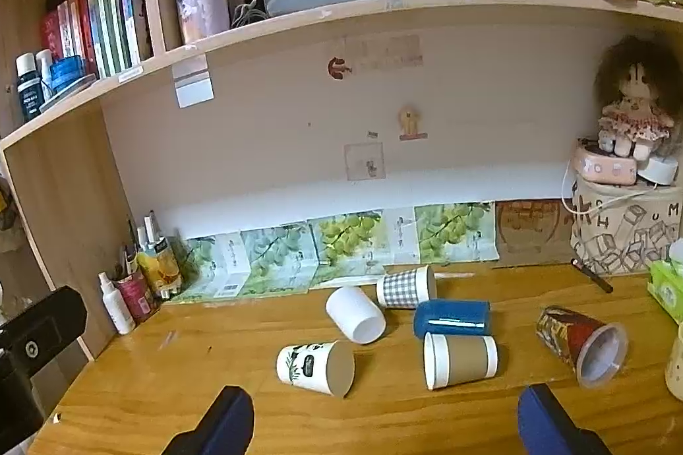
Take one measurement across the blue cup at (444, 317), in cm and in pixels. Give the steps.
Real size ≈ 10.6 cm
Endpoints: (412, 319), (489, 315)
Apparent size = √((489 − 412)² + (319 − 315)²) = 77 px
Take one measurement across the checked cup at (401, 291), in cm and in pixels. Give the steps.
Real size ≈ 9.6 cm
Endpoints: (376, 297), (436, 284)
Apparent size = √((436 − 376)² + (297 − 284)²) = 61 px
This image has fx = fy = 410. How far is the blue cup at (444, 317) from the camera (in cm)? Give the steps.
Distance = focal length × real size / apparent size = 410 × 10.6 / 77 = 56.4 cm
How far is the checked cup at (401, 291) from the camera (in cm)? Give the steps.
Distance = focal length × real size / apparent size = 410 × 9.6 / 61 = 64.5 cm
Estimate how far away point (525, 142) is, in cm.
68.8
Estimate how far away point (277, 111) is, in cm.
68.2
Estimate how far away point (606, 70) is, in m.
0.586
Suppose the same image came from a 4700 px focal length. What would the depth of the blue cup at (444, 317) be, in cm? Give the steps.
Distance = focal length × real size / apparent size = 4700 × 10.6 / 77 = 647.0 cm
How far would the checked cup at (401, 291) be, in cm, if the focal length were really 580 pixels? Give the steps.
Distance = focal length × real size / apparent size = 580 × 9.6 / 61 = 91.3 cm
